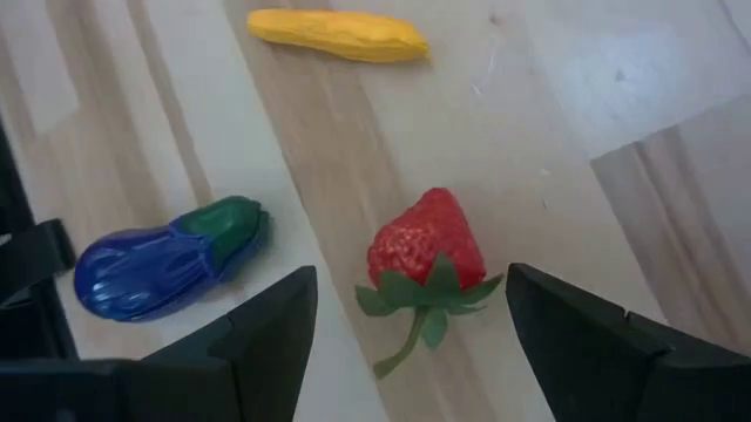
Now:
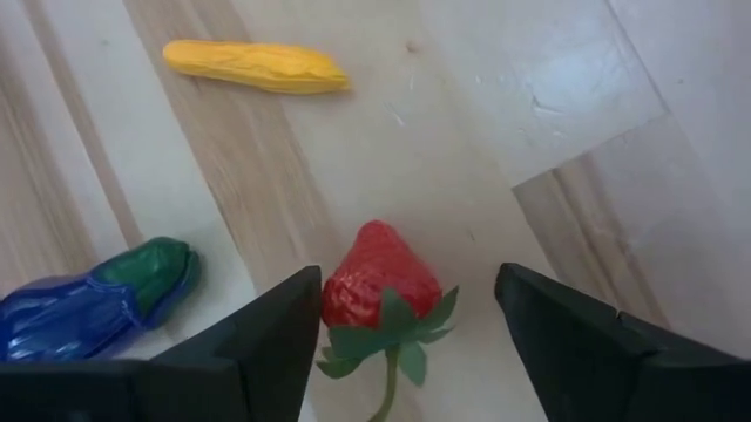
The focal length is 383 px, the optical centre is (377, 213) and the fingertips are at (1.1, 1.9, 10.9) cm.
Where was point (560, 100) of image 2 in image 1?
[647, 74]
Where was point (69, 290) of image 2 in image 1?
[148, 240]
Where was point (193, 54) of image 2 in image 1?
[279, 21]
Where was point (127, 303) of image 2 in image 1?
[204, 254]
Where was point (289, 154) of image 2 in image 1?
[363, 120]
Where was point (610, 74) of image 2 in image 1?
[705, 49]
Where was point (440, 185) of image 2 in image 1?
[514, 155]
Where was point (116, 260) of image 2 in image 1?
[196, 214]
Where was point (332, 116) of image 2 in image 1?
[409, 85]
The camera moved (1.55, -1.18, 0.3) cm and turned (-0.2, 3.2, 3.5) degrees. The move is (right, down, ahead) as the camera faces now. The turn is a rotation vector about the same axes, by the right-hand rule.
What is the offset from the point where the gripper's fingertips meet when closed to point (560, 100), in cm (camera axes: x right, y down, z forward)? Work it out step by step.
In image 1: (647, 74)
Lens distortion: small
Without the rotation = (647, 74) rotated by (0.2, -3.2, -3.5) degrees = (608, 62)
Disparity in x = 608 − 560 = 48 px
Pixels from centre = 608 − 377 = 231 px
Depth = (focal length × move right − pixels from centre × move ahead) / disparity = (383 × 1.55 − 231 × 0.3) / 48 = (593.65 − 69.3) / 48 = 524.35 / 48 = 10.9 cm
Right of the camera = (x − centre x) × depth / focal length = (560 − 377) × 10.9 / 383 = 5.2 cm
Down from the camera = (y − centre y) × depth / focal length = (100 − 213) × 10.9 / 383 = -3.2 cm
Offset = (right, down, depth) − fingertips = (5.2, -3.2, 10.9) − (1.1, 1.9, 10.9) = (4.1, -5.1, 0.0) cm
Is that point where the fingertips would close? no
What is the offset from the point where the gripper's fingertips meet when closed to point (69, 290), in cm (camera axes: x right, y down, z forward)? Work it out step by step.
In image 1: (148, 240)
Lens distortion: small
Without the rotation = (148, 240) rotated by (0.2, -3.2, -3.5) degrees = (120, 255)
Disparity in x = 120 − 69 = 51 px
Pixels from centre = 120 − 377 = -257 px
Depth = (focal length × move right − pixels from centre × move ahead) / disparity = (383 × 1.55 − (-257) × 0.3) / 51 = (593.65 − (-77.1)) / 51 = 670.75 / 51 = 13.2 cm
Right of the camera ≈ -10.8 cm
Down from the camera ≈ 2.7 cm
Offset = (right, down, depth) − fingertips = (-10.8, 2.7, 13.2) − (1.1, 1.9, 10.9) = (-11.9, 0.8, 2.3) cm
Is that point where the fingertips would close? no
